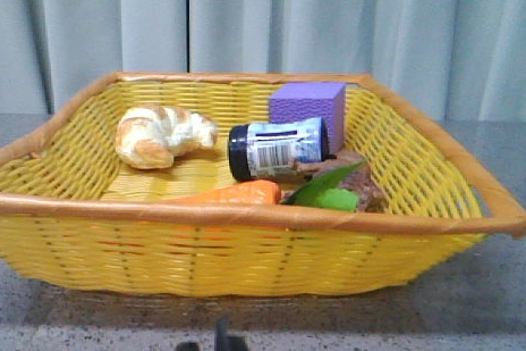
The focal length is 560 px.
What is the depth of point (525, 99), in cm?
71.0
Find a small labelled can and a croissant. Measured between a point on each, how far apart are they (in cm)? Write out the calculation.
Small labelled can: at (264, 151), depth ~ 45.3 cm
Croissant: at (155, 134), depth ~ 49.0 cm
Difference in the image plane ~ 9.4 cm
Depth difference = 49.0 - 45.3 = 3.7 cm
Distance = sqrt(difference in the image plane**2 + depth difference**2) = sqrt(9.4**2 + 3.7**2) = 10.1 cm
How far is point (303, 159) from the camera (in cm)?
44.4
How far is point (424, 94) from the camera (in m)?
0.724
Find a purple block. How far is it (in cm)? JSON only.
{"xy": [297, 101], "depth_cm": 49.5}
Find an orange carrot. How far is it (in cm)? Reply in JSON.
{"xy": [259, 191], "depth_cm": 33.4}
